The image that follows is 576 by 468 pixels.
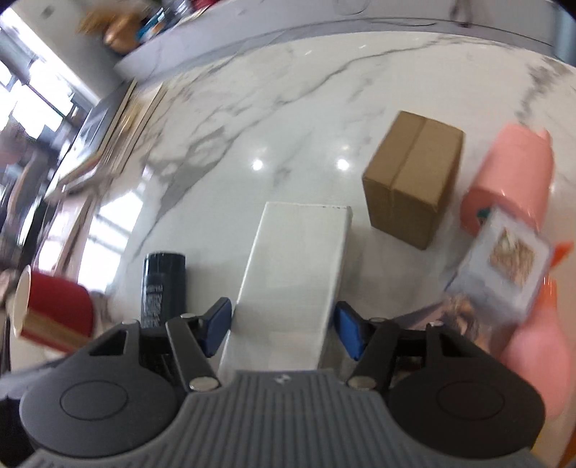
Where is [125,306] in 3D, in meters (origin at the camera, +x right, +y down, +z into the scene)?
(-0.162, 0.066, 0.237)

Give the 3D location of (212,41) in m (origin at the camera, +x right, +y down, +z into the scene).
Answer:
(-0.480, -1.349, 1.391)

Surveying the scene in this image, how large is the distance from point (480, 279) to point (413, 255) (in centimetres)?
6.3

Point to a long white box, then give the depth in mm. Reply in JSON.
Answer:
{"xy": [295, 277], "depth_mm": 134}

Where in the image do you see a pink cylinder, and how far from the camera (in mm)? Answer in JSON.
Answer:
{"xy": [511, 180], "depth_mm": 102}

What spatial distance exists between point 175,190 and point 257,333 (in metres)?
0.207

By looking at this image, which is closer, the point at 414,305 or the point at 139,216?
the point at 414,305

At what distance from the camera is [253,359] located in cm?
12.3

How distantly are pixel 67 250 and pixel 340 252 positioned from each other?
0.414 metres

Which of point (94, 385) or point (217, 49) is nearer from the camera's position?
point (94, 385)

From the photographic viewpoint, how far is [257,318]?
0.130 metres

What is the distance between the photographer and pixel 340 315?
0.117 metres

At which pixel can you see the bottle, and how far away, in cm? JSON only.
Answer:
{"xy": [163, 288], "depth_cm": 19.2}

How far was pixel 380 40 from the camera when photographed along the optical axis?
26.7 cm

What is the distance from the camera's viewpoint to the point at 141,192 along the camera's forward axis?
0.987 feet

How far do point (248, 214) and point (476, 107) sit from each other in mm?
238

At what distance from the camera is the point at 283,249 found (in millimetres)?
143

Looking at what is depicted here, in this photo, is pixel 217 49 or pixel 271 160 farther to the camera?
pixel 217 49

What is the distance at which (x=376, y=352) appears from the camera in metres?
0.070

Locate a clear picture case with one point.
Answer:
[504, 270]

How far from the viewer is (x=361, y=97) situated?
23.2 centimetres

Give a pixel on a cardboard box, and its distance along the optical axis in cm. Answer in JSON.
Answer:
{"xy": [414, 184], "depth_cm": 11.4}
